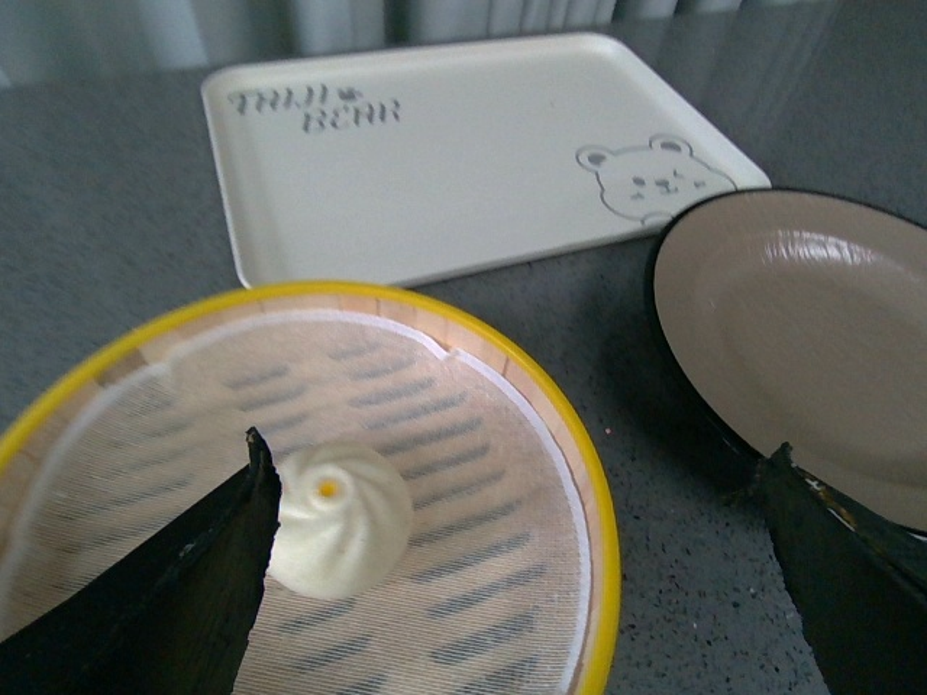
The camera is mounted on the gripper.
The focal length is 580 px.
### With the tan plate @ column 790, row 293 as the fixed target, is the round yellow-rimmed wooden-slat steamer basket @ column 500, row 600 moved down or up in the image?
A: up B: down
A

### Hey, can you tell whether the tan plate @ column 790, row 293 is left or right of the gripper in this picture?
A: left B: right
B

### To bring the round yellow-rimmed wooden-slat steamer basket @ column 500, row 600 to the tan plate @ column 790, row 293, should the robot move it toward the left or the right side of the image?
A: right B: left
A

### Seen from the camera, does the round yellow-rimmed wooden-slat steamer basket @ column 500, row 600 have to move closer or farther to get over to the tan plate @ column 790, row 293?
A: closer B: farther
B

